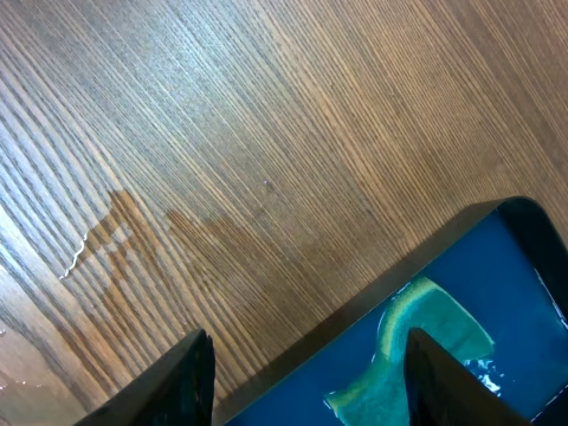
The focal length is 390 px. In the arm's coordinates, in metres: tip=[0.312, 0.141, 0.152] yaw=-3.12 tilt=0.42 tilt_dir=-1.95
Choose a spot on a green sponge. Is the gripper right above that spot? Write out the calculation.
Green sponge: at (370, 404)
Spot straight below the gripper: (265, 246)
Offset right in the picture: about 0.068 m
Offset up in the picture: about -0.101 m
Picture right, in the arm's axes = (cos(yaw), sin(yaw)) = (cos(-3.12), sin(-3.12)) = (-1.000, -0.022)
Picture up, in the arm's axes = (-sin(yaw), cos(yaw)) = (0.022, -1.000)
Move = offset right * picture right + offset up * picture up = 0.068 * (-1.000, -0.022) + (-0.101) * (0.022, -1.000) = (-0.070, 0.100) m
Target = tip + move = (0.312, 0.141) + (-0.070, 0.100) = (0.242, 0.241) m
Distance to move = sqrt((-0.070)^2 + 0.100^2) = 0.122 m
Lined up (within 0.02 m)? 0.122 >= 0.02, so no
